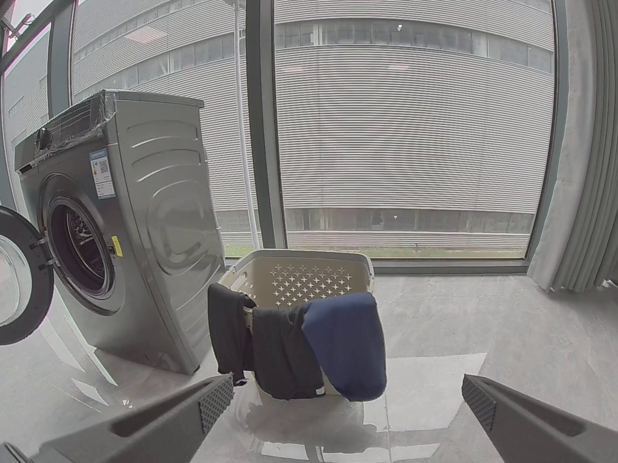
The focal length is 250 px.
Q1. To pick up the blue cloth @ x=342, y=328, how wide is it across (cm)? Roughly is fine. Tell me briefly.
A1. The real-world width of the blue cloth @ x=342, y=328 is close to 15 centimeters.

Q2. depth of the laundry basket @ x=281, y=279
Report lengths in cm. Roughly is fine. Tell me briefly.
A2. The laundry basket @ x=281, y=279 sits 79 centimeters from the camera.

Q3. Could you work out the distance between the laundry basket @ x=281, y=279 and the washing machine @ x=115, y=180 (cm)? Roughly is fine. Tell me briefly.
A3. Between the laundry basket @ x=281, y=279 and the washing machine @ x=115, y=180, the distance is 54 centimeters.

